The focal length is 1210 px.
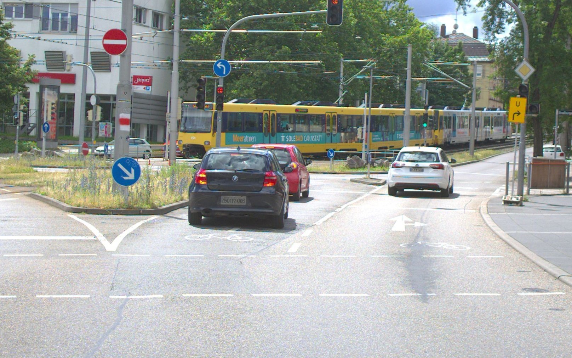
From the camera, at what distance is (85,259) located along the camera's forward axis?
1529 cm

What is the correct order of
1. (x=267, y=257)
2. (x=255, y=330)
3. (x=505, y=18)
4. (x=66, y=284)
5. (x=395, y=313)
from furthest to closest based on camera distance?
(x=505, y=18) → (x=267, y=257) → (x=66, y=284) → (x=395, y=313) → (x=255, y=330)

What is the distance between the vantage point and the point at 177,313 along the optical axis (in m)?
10.8

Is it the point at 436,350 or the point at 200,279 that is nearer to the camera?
the point at 436,350

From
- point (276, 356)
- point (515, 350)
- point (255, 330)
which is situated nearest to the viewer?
point (276, 356)

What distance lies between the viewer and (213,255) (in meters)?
16.2

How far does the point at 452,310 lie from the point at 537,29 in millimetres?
47985

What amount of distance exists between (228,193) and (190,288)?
8.06 m

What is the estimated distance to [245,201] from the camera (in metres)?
20.9

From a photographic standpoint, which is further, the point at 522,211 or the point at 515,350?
the point at 522,211

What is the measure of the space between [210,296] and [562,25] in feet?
160

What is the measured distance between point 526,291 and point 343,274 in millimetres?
2314

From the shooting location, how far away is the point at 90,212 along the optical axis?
23.9 meters

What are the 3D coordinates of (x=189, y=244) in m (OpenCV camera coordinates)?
(-1.43, 0.95, 17.86)

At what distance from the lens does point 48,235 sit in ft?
60.2

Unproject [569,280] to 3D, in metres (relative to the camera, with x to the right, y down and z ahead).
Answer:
(3.28, 1.16, 14.06)

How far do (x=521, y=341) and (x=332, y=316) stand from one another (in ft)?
6.06

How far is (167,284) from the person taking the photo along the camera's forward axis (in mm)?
12919

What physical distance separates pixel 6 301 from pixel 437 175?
2495 centimetres

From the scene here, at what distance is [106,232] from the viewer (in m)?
19.6

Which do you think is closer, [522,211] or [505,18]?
[522,211]

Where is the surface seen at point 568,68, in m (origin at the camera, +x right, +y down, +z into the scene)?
(13.24, -5.14, 56.81)

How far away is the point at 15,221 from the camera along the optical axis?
21168mm
